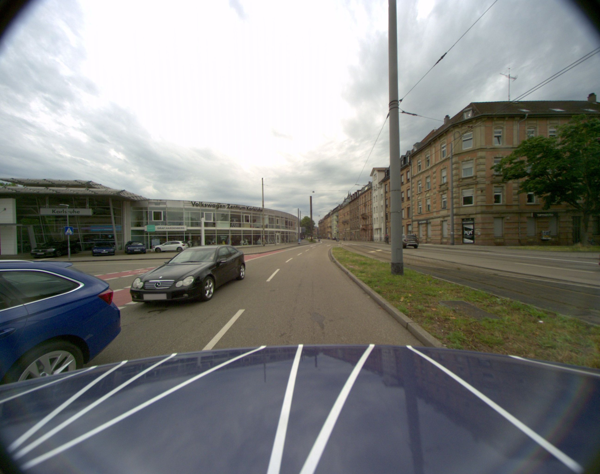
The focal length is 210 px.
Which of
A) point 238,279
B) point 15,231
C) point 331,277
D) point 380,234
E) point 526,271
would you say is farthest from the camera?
point 380,234

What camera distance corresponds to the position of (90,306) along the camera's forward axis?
2.48 metres

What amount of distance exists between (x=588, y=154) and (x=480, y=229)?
11.6 m

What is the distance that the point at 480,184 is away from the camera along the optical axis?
82.5 feet

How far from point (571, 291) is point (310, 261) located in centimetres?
1088

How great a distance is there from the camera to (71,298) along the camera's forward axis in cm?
236

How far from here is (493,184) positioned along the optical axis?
82.3ft

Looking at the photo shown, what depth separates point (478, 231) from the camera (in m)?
25.4

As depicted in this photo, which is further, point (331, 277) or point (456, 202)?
point (456, 202)

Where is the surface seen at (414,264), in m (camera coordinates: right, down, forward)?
(6.37, 1.39, 11.85)

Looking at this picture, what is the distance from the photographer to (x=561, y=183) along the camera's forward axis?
17.8 meters

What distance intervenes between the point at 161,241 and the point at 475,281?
40.2m

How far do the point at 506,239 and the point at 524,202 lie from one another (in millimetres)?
4998

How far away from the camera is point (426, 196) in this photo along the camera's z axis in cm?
3318

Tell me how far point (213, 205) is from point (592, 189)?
132 feet

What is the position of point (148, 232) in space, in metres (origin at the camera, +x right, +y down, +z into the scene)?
(-21.67, -0.91, 29.91)

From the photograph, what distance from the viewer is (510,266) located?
34.2 ft

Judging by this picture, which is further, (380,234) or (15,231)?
(380,234)

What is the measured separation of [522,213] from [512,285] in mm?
27352

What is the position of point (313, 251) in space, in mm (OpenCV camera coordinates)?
(1523, 1403, 25566)

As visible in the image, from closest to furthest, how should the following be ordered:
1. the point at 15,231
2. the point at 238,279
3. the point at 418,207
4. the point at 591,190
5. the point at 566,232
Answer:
the point at 238,279, the point at 591,190, the point at 15,231, the point at 566,232, the point at 418,207

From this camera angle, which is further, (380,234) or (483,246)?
(380,234)

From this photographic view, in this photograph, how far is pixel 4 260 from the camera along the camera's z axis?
21.0 meters
